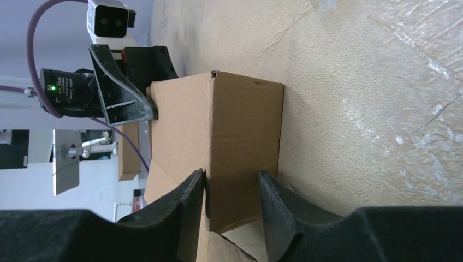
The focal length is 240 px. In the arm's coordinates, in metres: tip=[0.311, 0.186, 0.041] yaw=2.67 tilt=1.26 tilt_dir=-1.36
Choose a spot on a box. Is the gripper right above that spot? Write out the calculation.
Box: pixel (216, 128)
Going straight down, the gripper lands at: (274, 172)
Error right in the image ≈ 0.013 m (as if seen from straight overhead; perspective puts the point's pixel left of the landing spot)
Error up in the image ≈ 0.029 m
Image right, in the arm's axes = (cos(yaw), sin(yaw)) = (cos(2.67), sin(2.67)) = (-0.891, 0.454)
Image up, in the arm's axes = (-sin(yaw), cos(yaw)) = (-0.454, -0.891)
Move = error right × image right + error up × image up = 0.013 × (-0.891, 0.454) + 0.029 × (-0.454, -0.891) = (-0.025, -0.020) m
Target = tip + move = (0.311, 0.186) + (-0.025, -0.020) = (0.286, 0.166) m
Length of the move = √((-0.025)² + (-0.020)²) = 0.032 m
Lined up (within 0.02 m)? 0.032 ≥ 0.02, so no
